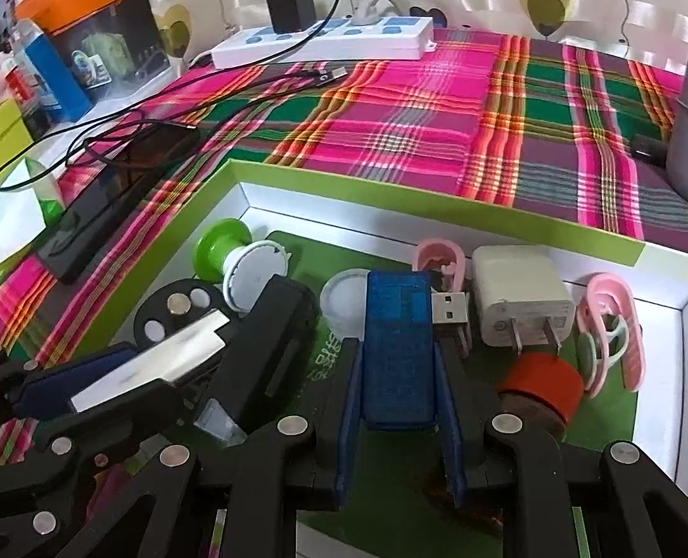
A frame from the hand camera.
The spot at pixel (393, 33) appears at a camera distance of 31.1 cm.
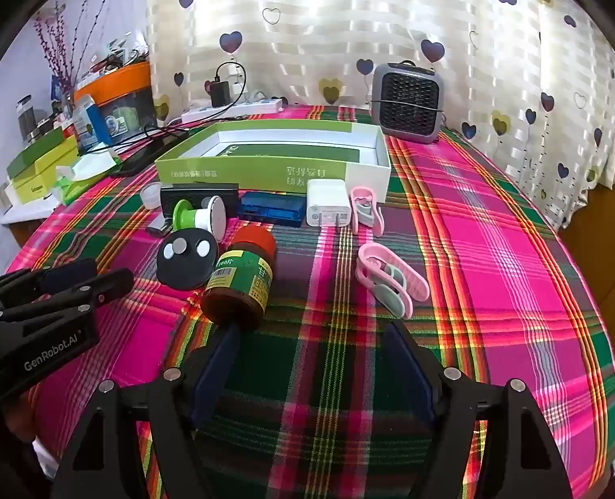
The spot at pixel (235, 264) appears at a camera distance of 11.5 cm.
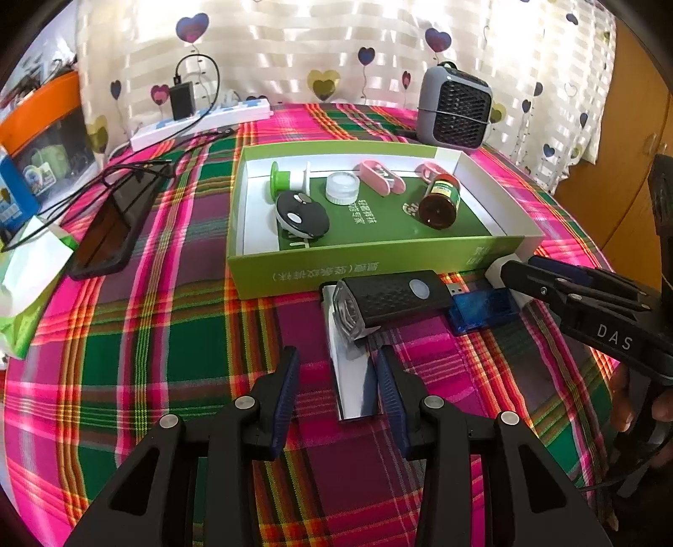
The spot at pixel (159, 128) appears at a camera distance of 29.5 cm.
